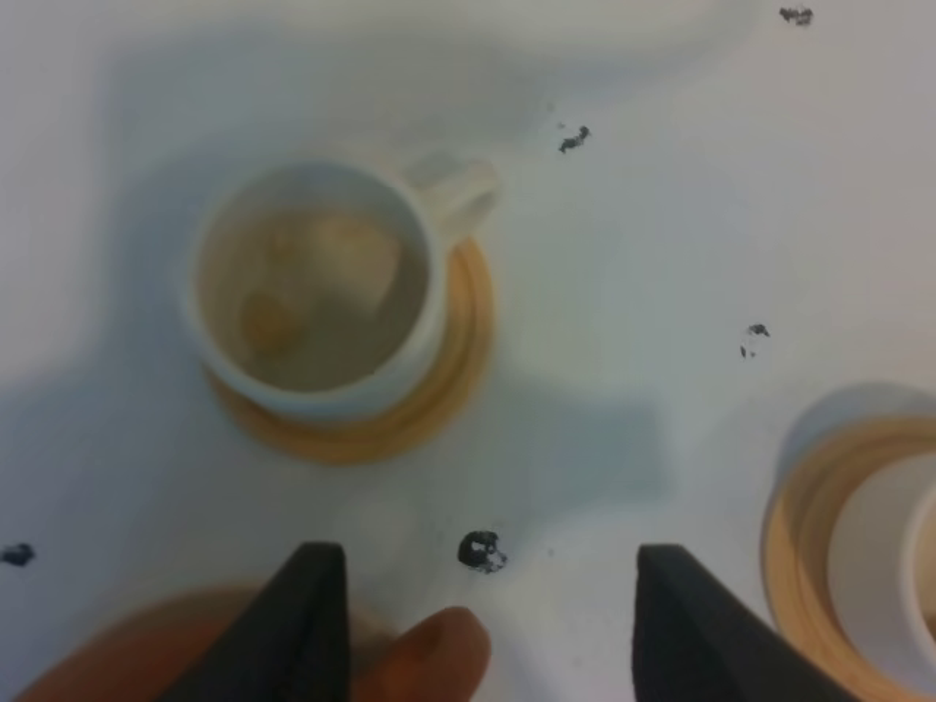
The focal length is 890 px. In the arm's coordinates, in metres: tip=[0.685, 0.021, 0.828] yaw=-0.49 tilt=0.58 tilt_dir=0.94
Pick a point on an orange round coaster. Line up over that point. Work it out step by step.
Orange round coaster: pixel (461, 337)
Spot straight below the gripper: (455, 544)
Offset right in the image ≈ 0.002 m
Offset up in the image ≈ 0.050 m
Image right, in the arm's axes = (cos(yaw), sin(yaw)) = (cos(-0.49), sin(-0.49)) = (0.882, -0.471)
Image up, in the arm's axes = (-sin(yaw), cos(yaw)) = (0.471, 0.882)
Move = offset right × image right + offset up × image up = 0.002 × (0.882, -0.471) + 0.050 × (0.471, 0.882) = (0.025, 0.043) m
New position = tip + move = (0.685, 0.021) + (0.025, 0.043) = (0.710, 0.064) m
Distance to move = √(0.025² + 0.043²) = 0.050 m
Lined up to begin with (within 0.02 m)? 0.050 ≥ 0.02, so no
